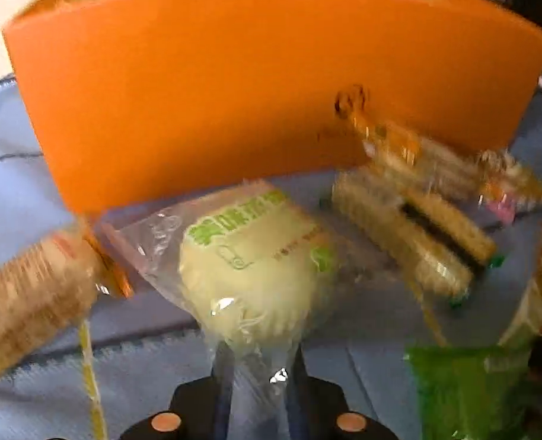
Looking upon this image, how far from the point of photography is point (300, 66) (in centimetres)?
15.9

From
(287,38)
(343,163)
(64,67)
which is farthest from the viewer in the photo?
(343,163)

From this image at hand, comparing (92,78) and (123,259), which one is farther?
(123,259)

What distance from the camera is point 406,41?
16.2 centimetres

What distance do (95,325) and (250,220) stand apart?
9.4 cm

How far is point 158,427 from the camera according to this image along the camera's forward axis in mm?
69

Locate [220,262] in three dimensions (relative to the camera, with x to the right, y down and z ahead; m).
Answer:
(-0.016, 0.013, 0.114)

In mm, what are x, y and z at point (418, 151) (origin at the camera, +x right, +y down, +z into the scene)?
(74, -36, 172)

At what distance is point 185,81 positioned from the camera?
0.15 metres

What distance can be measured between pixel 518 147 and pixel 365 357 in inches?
10.90

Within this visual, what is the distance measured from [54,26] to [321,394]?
0.15m

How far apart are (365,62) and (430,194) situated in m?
0.08

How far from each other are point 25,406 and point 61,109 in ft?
0.45

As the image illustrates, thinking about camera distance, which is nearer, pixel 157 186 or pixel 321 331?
pixel 321 331

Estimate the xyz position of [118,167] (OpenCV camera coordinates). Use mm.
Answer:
(-75, -28, 170)

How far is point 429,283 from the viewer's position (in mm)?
170

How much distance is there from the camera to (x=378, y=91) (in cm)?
18.3

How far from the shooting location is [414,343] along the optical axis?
15.6 centimetres

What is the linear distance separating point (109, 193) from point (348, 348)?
5.64 inches

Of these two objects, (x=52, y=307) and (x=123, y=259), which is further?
(x=123, y=259)

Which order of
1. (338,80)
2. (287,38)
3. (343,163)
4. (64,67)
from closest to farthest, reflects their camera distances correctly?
(64,67)
(287,38)
(338,80)
(343,163)

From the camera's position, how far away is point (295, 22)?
0.14 m

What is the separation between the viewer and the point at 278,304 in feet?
0.35
